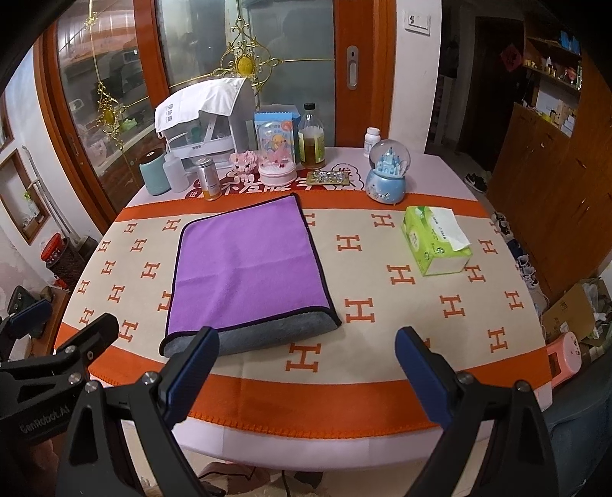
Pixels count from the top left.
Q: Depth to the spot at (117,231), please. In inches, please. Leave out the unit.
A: 22
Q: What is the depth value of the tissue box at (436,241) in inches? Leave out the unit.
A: 15
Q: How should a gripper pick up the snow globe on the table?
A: Grip it gently but securely around its solid base and keep it upright, as the clear globe could break.
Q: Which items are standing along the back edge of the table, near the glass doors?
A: They include a metallic can, a pink figurine, a clear-fronted ornament with a pink and white base, a dark-capped bottle, a small white bottle and a white appliance with a cloth over it.
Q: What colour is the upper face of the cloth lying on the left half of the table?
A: It is purple.
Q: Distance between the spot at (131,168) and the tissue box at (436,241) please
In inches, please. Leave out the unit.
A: 53
